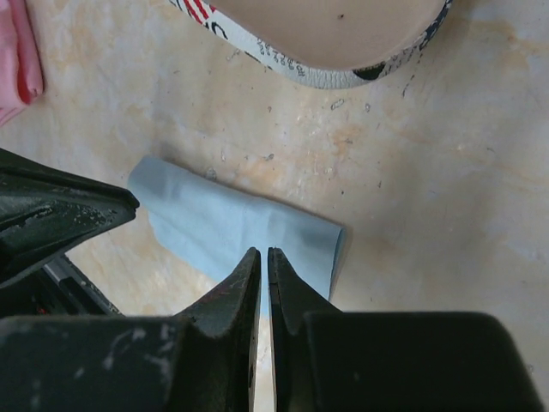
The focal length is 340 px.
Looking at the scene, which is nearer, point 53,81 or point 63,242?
point 63,242

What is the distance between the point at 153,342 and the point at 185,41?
0.187m

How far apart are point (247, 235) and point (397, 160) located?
8.3cm

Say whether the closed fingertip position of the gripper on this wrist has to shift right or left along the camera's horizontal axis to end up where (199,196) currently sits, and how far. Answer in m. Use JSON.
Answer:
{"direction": "left", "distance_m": 0.037}

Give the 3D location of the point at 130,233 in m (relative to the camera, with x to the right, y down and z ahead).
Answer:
(-0.111, 0.019, 0.260)

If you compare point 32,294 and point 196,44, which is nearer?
point 196,44

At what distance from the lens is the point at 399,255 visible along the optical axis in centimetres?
13.5

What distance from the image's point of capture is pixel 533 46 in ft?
0.321

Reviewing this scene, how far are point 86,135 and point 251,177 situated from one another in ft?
0.582

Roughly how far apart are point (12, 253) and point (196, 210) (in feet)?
0.299

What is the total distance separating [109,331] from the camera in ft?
0.107

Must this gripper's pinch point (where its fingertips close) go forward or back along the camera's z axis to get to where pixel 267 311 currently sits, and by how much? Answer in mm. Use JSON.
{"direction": "forward", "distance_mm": 38}

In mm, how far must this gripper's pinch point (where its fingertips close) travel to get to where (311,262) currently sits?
24

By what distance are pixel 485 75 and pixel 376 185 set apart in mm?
51

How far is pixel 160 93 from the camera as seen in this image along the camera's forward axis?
0.204m

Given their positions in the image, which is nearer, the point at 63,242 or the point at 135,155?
the point at 63,242

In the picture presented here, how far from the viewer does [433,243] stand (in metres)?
0.126

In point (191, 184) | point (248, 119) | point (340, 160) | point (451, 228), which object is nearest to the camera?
point (451, 228)

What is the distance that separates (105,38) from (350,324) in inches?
10.39

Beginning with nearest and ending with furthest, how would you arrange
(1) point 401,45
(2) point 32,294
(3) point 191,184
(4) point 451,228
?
(1) point 401,45 < (4) point 451,228 < (3) point 191,184 < (2) point 32,294

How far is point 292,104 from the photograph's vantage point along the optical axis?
0.150 m

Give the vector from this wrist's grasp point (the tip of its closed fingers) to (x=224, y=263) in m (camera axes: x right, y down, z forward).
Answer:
(-0.025, 0.011, 0.044)

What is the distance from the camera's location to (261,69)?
15.7cm

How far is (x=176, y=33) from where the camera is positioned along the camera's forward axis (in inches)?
7.30

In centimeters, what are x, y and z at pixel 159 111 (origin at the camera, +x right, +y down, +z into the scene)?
(-7.2, -6.1, 20.8)

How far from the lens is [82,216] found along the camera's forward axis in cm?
16.2

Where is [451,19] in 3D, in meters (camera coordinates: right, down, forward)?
(0.058, -0.062, 0.108)
